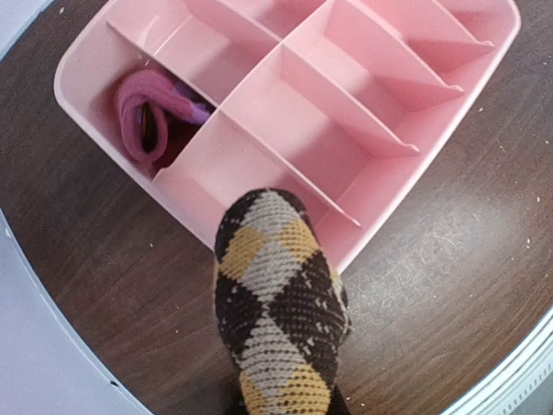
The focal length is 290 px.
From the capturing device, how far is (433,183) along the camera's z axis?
24.6 centimetres

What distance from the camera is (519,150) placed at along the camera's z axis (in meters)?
0.246

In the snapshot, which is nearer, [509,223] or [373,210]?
[373,210]

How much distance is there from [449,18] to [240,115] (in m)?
0.186

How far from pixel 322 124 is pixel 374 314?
179 mm

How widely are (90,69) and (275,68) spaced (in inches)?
5.51

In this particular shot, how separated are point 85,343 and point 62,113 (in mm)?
247

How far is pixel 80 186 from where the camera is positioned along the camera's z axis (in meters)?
0.233

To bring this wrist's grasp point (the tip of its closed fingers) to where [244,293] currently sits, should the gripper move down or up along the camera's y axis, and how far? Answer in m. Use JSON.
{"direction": "up", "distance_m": 0.032}

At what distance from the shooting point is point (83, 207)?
9.28 inches

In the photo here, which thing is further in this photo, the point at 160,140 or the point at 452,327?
the point at 452,327

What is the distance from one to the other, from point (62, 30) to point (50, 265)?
0.262m

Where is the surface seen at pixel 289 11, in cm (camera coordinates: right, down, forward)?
(0.5, -18.1, 21.4)

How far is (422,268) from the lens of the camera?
254 millimetres

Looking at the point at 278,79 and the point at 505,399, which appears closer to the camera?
the point at 278,79

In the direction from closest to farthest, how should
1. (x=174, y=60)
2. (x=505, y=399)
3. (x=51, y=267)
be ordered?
(x=174, y=60) → (x=51, y=267) → (x=505, y=399)

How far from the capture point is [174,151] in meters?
0.176

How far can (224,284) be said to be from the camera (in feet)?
0.265

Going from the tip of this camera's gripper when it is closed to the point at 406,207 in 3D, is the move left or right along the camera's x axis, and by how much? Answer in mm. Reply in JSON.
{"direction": "right", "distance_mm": 110}

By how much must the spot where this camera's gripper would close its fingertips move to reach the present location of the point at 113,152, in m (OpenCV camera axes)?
(-0.100, -0.090, 0.053)

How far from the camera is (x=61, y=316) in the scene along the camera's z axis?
0.816 feet

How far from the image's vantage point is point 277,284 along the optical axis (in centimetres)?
7.4

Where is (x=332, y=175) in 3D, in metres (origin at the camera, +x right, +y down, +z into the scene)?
(0.040, -0.033, 0.236)

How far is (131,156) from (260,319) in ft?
0.435

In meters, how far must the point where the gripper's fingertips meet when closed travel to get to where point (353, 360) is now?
0.203

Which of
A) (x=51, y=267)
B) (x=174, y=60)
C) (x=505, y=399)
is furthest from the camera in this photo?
(x=505, y=399)

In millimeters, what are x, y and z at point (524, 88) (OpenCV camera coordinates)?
(284, -150, 239)
